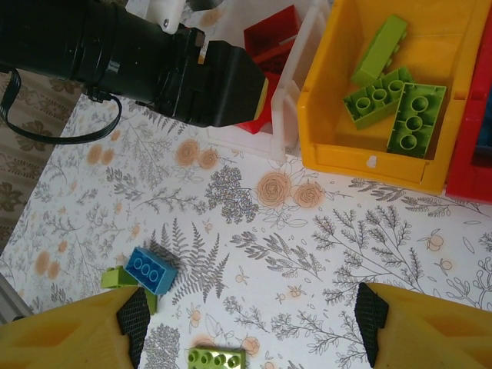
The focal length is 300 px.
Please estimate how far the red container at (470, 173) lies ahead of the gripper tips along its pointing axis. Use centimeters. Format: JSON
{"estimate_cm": 12.3}
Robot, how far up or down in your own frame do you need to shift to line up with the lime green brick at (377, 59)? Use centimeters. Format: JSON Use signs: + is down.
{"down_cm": -5.9}
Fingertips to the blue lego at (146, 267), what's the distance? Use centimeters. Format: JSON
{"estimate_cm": 30.6}
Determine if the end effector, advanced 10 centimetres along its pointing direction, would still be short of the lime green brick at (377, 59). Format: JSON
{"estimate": true}
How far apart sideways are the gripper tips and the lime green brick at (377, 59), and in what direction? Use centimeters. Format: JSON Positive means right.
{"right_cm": 12.4}
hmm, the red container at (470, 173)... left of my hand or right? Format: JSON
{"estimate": "right"}
